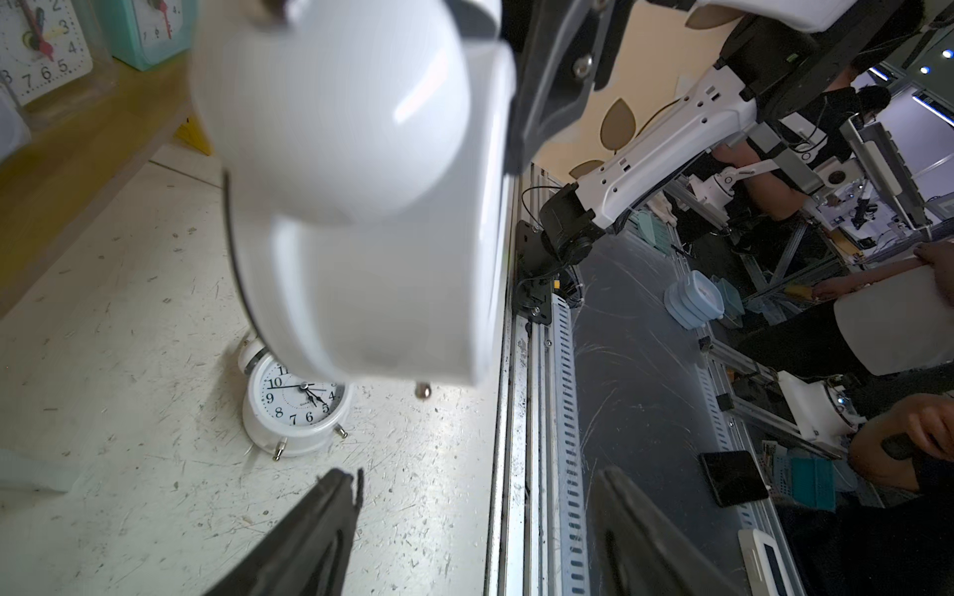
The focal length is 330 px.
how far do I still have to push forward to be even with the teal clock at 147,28 18.9 centimeters ahead.
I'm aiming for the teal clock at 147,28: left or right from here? It's left for the teal clock at 147,28.
